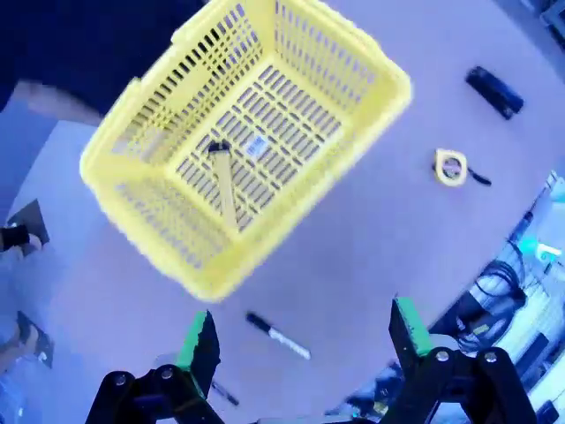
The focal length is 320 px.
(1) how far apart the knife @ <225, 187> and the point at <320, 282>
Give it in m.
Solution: 0.229 m
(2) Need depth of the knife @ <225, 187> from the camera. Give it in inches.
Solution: 20.4 in
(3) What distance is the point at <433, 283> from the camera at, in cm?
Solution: 53.4 cm
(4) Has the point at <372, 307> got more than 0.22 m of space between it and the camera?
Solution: yep
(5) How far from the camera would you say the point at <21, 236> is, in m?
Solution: 1.410 m
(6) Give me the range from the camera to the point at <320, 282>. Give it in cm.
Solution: 54.5 cm
